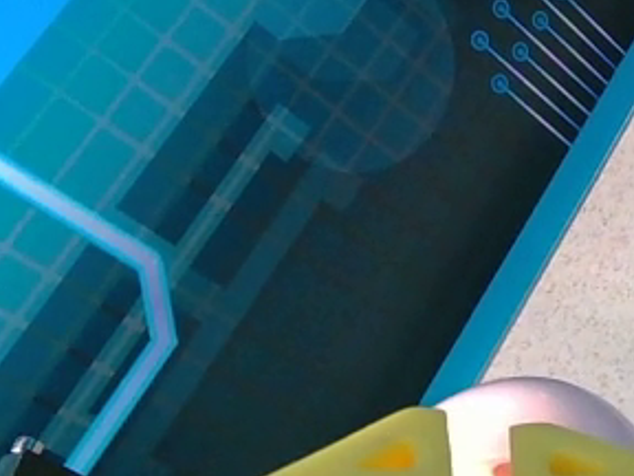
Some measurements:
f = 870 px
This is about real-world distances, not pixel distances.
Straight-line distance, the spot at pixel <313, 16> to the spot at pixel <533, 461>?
64.5 centimetres

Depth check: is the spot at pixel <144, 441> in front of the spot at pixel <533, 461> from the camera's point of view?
no

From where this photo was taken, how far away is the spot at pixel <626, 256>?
62.1 centimetres

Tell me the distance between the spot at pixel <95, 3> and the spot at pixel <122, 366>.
26.5 centimetres

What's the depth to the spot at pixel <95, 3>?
63.9 centimetres

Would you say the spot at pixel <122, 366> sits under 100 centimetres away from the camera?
yes

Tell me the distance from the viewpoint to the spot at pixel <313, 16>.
69.2 centimetres

